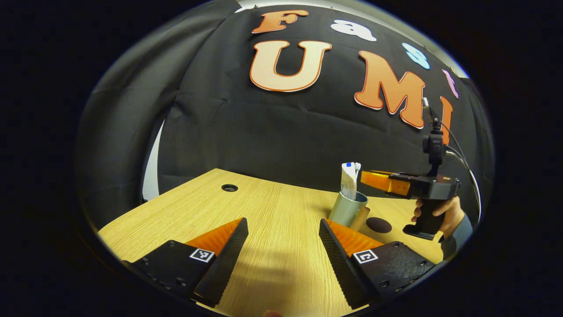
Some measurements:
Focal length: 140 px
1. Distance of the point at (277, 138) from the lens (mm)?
Around 497 millimeters.
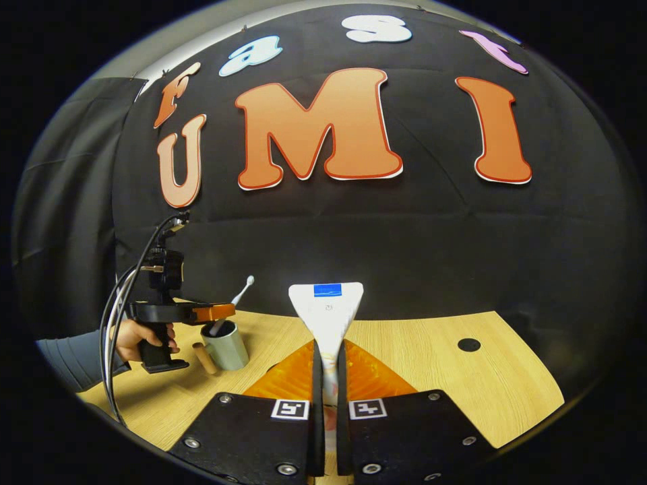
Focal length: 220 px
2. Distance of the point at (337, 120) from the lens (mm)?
Around 361 millimeters.
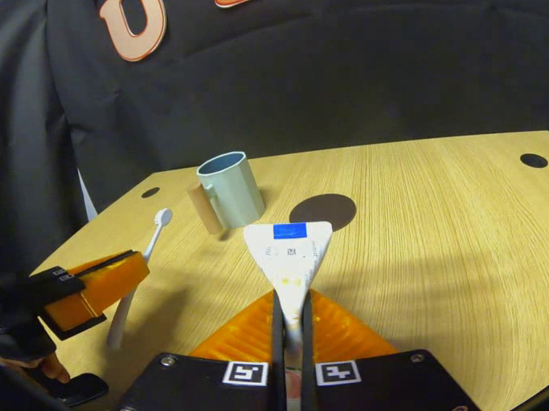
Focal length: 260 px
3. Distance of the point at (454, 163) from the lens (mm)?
Around 336 millimeters.
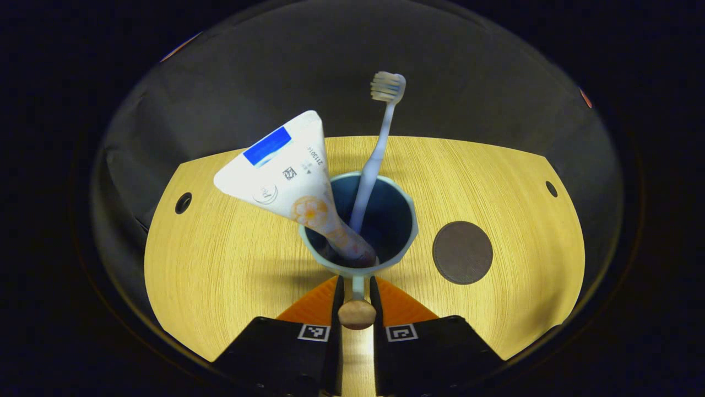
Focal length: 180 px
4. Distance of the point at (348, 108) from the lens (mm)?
Around 267 millimeters.
